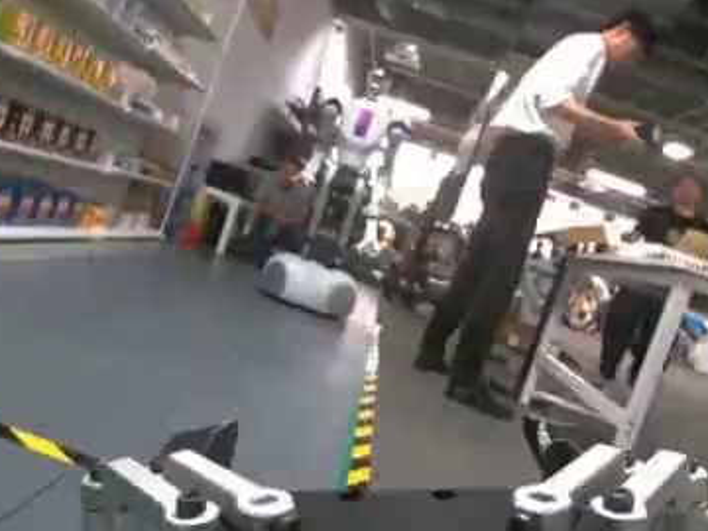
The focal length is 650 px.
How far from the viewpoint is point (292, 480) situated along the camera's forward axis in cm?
144.6

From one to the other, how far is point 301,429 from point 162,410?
41.1cm

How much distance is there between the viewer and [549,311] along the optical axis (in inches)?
128.43

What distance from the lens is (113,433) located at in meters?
1.386

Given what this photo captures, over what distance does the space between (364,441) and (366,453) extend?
117 millimetres

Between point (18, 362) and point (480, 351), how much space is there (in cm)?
198.9

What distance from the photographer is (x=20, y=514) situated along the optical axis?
38.43 inches

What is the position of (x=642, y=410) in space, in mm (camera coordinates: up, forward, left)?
(-436, 1948, -871)

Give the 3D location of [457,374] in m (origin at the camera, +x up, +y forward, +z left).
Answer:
(-0.507, 3.018, -0.480)

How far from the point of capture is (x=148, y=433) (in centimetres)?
144.9

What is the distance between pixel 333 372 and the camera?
107.28 inches

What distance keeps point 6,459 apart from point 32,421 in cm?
19.8

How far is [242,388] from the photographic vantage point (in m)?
2.059

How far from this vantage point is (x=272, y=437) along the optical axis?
1686 millimetres

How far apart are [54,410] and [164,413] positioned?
0.885 ft

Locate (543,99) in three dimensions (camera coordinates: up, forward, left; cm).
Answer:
(73.4, 289.0, -84.1)

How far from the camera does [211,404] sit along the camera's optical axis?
1799 millimetres
